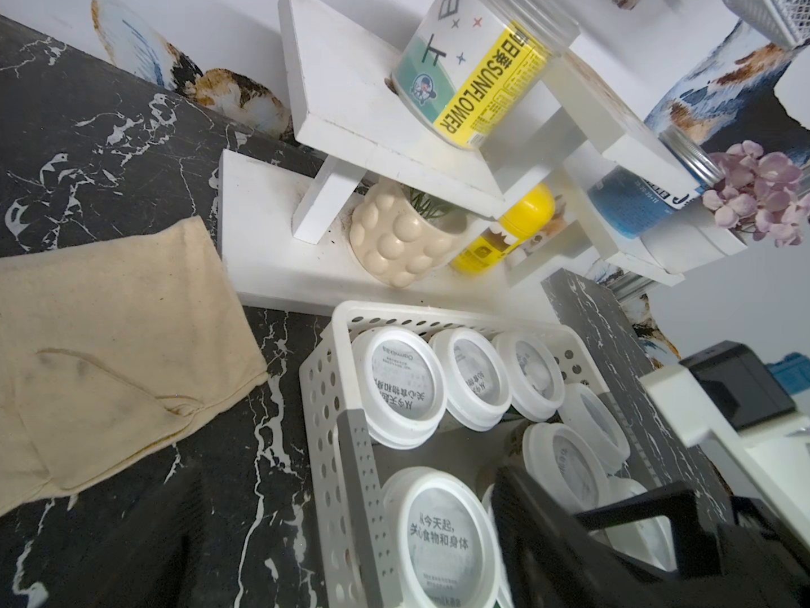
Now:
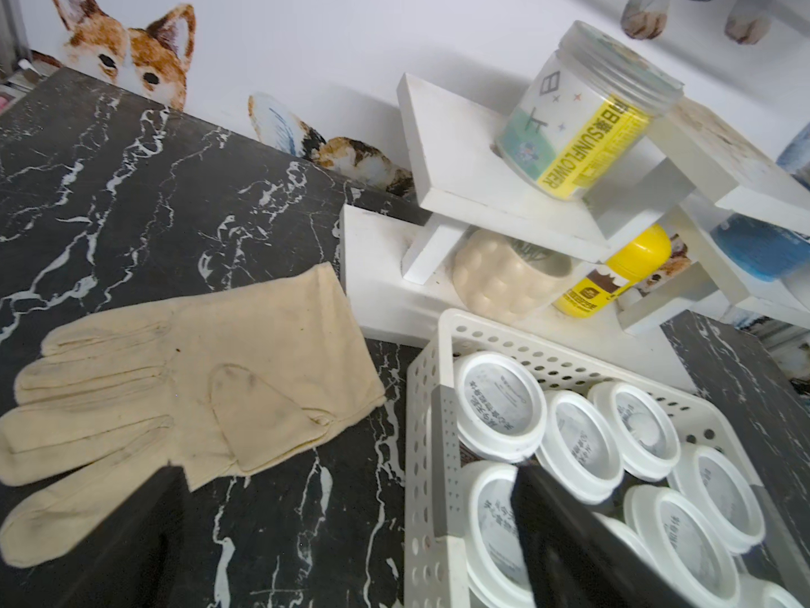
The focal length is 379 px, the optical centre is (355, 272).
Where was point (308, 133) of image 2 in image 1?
[179, 60]
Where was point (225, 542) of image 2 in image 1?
[33, 590]
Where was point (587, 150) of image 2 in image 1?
[485, 88]
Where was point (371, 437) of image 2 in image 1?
[249, 422]
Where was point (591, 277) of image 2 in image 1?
[484, 235]
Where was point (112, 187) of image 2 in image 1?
out of view
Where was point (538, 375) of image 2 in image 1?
[439, 338]
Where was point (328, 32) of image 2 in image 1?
out of view
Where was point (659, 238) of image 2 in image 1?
[544, 198]
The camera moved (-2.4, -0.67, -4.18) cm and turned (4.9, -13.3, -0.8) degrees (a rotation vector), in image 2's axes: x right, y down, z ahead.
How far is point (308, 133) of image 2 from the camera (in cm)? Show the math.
Same point in image 1: (179, 60)
Lens distortion: small, but non-square pixels can throw off triangulation
Estimated depth ≈ 47.2 cm
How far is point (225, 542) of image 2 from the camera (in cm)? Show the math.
Same point in image 1: (33, 590)
Lens distortion: small, but non-square pixels can throw off triangulation
Estimated depth ≈ 21.7 cm
